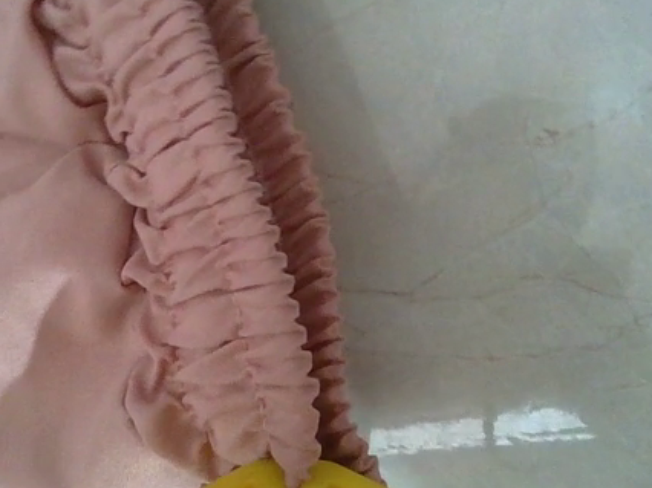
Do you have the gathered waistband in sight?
Yes
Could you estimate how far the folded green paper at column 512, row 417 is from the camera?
Not in frame
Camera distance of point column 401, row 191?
Around 13.3 cm
